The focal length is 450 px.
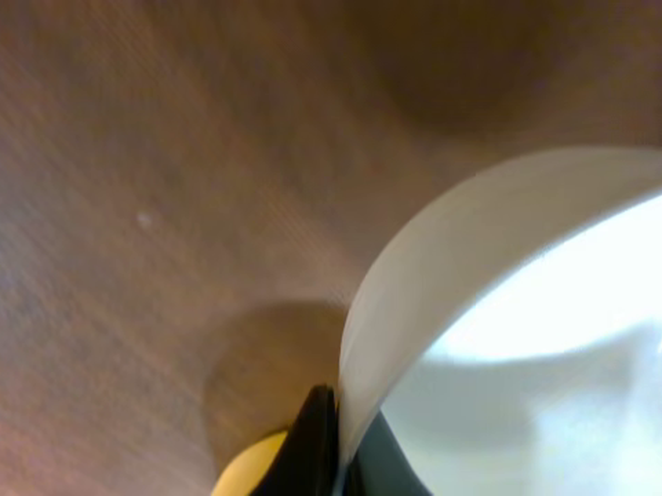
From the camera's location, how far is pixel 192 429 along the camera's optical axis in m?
0.22

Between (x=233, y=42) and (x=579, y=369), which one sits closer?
(x=579, y=369)

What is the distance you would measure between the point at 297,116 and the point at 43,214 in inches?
4.22

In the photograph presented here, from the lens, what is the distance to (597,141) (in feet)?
0.58

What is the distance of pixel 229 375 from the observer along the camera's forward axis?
211 millimetres

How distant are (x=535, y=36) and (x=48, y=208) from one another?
19.8 cm

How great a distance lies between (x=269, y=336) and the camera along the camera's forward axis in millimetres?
205

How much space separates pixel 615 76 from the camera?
16.9 cm

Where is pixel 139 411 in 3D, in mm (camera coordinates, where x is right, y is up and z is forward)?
(-92, -78, 216)

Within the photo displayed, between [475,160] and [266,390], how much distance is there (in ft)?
0.46

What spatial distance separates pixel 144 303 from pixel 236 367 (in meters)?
0.05

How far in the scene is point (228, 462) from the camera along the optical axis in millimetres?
231

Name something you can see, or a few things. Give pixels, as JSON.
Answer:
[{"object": "white bowl", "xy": [566, 329]}]

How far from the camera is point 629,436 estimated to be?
132mm

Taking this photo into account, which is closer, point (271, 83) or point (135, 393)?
point (271, 83)

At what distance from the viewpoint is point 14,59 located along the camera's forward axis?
0.519 feet

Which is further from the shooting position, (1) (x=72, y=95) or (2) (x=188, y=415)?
(2) (x=188, y=415)

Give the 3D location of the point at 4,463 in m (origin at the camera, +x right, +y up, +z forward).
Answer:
(-0.161, -0.107, 0.224)
